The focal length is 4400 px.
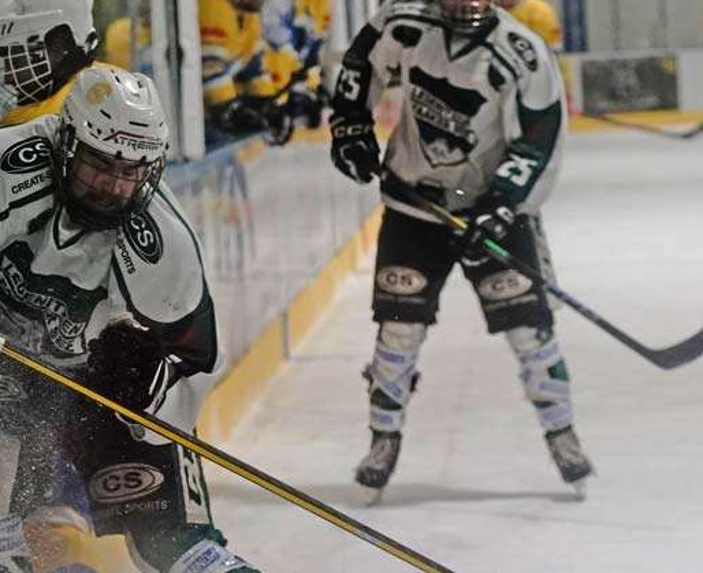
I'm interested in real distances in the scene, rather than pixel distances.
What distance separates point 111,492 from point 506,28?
3.61 metres

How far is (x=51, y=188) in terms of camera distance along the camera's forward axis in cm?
620

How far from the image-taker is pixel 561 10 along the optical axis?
127 ft

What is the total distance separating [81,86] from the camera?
6026mm

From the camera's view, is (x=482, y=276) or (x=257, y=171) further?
(x=257, y=171)

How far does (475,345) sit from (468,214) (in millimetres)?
4705

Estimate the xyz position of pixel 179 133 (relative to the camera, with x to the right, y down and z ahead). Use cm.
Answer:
(-44, -39, 1126)

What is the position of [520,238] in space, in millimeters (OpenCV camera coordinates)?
(388, -110, 10101)

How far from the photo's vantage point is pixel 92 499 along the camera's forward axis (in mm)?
6430

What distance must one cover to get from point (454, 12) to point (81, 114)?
12.5 ft

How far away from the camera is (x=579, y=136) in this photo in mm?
34599

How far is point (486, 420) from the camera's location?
1216 centimetres

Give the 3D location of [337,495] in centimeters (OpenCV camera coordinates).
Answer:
(-3, 50, 1042)

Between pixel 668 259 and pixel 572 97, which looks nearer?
pixel 668 259

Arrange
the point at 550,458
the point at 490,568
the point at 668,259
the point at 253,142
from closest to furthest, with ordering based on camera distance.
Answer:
the point at 490,568 → the point at 550,458 → the point at 253,142 → the point at 668,259

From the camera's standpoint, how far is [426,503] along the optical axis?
10.2 metres

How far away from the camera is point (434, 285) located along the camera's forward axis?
1015 cm

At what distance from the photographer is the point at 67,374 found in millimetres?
6098

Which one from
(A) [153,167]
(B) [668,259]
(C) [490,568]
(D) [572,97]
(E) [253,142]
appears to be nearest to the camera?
(A) [153,167]

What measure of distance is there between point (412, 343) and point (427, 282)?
213 millimetres

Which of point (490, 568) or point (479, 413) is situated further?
point (479, 413)

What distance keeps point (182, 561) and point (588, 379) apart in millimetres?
7116

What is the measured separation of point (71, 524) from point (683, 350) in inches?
183
